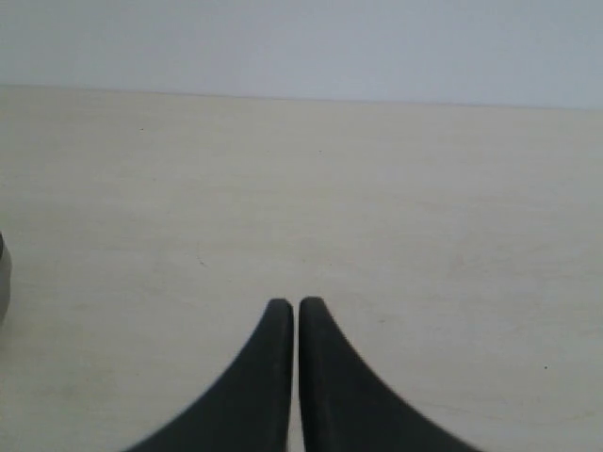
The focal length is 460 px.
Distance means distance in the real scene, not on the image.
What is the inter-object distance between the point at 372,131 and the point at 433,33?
0.16 meters

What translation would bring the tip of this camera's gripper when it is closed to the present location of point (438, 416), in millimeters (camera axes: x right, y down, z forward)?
(82, 91, 155)

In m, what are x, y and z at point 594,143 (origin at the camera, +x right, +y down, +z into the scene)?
(0.364, -0.079, 0.580)

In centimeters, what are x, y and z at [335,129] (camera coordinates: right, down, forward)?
(4.6, -10.1, 59.8)

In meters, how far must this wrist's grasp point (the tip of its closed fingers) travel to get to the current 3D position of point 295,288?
0.24

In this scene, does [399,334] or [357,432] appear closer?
[357,432]

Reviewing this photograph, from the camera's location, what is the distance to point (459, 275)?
375 millimetres

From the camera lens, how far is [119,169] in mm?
499

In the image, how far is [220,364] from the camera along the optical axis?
0.30 meters

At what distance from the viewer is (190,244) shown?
1.314ft

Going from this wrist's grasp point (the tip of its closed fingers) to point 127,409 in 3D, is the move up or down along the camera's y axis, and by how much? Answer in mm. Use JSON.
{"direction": "down", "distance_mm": 87}

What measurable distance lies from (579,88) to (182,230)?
57.9 centimetres

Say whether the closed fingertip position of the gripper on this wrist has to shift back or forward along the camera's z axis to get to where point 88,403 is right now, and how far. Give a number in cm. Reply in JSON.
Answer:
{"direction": "forward", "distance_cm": 15.8}

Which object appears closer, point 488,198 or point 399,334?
point 399,334

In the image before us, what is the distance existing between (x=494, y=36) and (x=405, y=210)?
319 millimetres

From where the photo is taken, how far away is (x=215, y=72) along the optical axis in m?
0.67

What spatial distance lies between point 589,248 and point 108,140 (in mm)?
513

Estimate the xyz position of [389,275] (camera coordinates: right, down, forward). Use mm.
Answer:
(72, 55, 374)

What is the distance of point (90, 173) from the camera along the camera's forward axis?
490 mm

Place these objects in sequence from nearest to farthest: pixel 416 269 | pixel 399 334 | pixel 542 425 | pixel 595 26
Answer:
1. pixel 542 425
2. pixel 399 334
3. pixel 416 269
4. pixel 595 26

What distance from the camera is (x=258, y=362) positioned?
0.275 ft

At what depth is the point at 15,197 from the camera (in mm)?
449

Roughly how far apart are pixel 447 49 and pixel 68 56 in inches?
20.85

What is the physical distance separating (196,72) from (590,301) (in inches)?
21.78

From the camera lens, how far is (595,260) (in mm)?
394

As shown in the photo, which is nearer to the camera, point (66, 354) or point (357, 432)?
point (357, 432)

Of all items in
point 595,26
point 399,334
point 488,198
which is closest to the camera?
point 399,334
